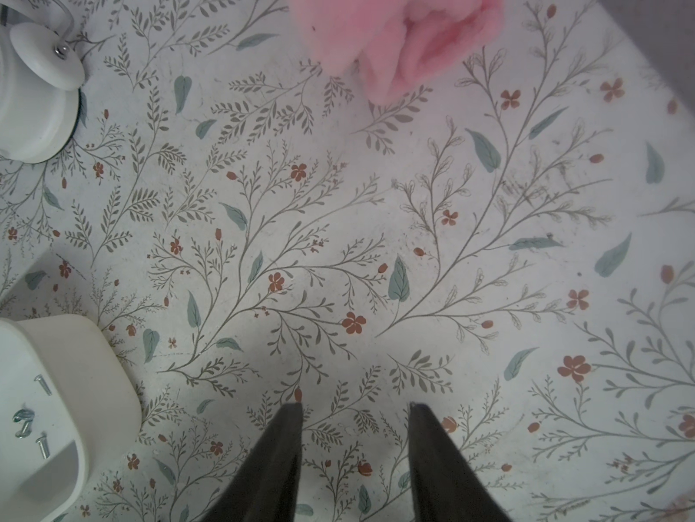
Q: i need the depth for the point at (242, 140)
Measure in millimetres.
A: 256 millimetres
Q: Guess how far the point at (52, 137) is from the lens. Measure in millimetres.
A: 287 millimetres
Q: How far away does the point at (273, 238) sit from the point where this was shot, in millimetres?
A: 255 millimetres
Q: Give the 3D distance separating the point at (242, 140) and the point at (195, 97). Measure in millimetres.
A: 61 millimetres
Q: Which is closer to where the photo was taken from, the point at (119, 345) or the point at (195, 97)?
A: the point at (195, 97)
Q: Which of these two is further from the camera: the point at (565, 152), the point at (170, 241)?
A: the point at (170, 241)
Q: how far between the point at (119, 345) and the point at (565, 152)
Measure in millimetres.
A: 428 millimetres
